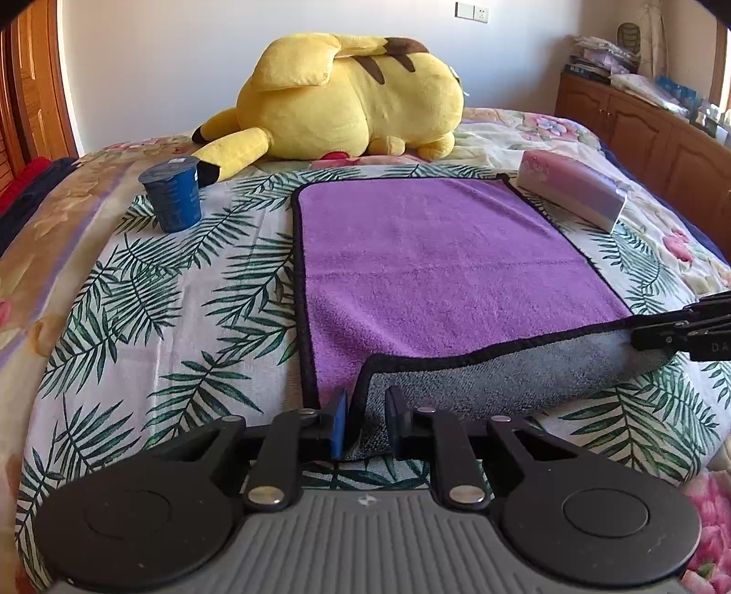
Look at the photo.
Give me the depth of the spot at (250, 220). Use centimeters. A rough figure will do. 32 cm
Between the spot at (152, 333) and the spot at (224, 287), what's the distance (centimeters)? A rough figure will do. 7 cm
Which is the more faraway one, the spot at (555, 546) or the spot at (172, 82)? The spot at (172, 82)
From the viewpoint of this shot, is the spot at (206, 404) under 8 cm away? No
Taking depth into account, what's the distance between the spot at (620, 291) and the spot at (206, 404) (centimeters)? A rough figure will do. 37 cm
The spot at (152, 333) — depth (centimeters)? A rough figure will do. 21 cm
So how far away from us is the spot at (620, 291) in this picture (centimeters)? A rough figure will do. 27 cm
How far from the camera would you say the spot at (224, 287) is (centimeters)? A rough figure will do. 25 cm
